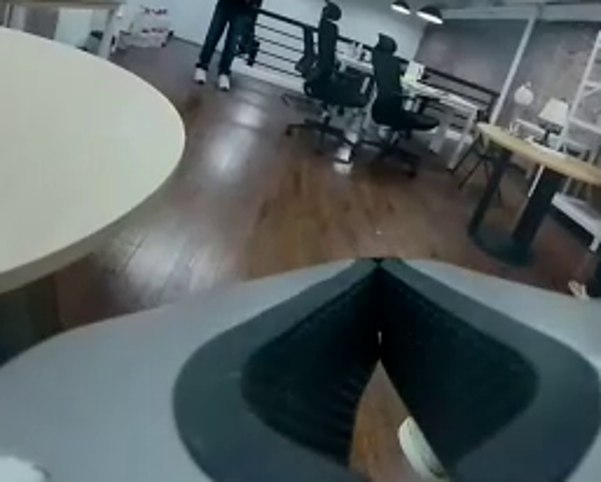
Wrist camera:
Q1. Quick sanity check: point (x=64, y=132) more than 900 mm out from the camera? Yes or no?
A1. no

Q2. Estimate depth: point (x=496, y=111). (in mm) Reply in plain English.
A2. In this image, the depth of point (x=496, y=111) is roughly 4247 mm.

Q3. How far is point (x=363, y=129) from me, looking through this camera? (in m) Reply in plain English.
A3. Point (x=363, y=129) has a depth from the camera of 3.493 m.

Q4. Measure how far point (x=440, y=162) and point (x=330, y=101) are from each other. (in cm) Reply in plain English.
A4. The vector from point (x=440, y=162) to point (x=330, y=101) has a length of 154.5 cm.

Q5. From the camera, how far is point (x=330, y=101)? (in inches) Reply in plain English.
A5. In camera coordinates, point (x=330, y=101) has a depth of 106.7 in.

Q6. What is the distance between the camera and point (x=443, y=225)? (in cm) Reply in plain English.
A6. From the viewpoint of this photo, point (x=443, y=225) is 227.0 cm away.

